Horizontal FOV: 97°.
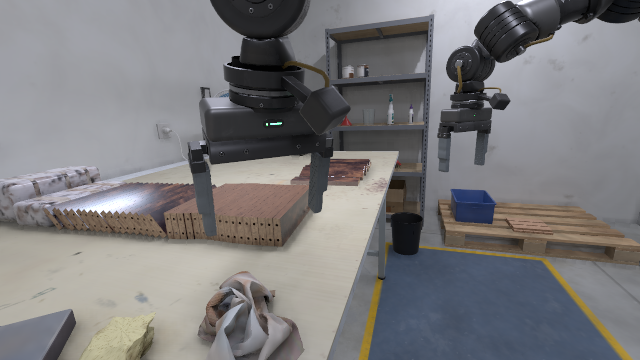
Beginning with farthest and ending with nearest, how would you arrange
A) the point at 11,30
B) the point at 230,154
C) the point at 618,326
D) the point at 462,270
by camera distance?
the point at 462,270
the point at 618,326
the point at 11,30
the point at 230,154

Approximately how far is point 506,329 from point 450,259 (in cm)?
68.1

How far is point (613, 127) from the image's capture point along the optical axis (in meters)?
2.413

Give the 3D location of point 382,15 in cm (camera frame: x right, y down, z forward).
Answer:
(60.7, -159.7, 274.6)

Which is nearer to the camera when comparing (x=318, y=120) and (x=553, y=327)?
(x=318, y=120)

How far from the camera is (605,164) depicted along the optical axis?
2.492 metres

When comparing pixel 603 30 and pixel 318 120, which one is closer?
pixel 318 120

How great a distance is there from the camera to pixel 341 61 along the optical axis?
2956 mm

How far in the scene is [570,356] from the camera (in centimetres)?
125.6

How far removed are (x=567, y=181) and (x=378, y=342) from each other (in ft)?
8.118

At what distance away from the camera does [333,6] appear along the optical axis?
112.67 inches

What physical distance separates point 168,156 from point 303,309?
1.545m

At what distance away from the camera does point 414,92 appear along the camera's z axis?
282.4 centimetres

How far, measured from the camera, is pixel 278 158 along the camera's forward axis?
1606mm

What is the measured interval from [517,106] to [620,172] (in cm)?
102.7

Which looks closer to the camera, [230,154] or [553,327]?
[230,154]

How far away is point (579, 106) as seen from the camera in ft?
8.036

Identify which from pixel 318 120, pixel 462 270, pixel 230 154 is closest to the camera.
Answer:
pixel 318 120

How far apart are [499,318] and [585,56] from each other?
233.4 cm

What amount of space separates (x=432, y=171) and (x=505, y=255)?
3.579 ft

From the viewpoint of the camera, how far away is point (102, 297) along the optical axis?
425 millimetres

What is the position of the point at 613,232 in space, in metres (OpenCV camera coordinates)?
(2.155, 0.385, 2.076)

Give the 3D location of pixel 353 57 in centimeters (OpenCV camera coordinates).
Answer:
(34.6, -126.5, 292.1)
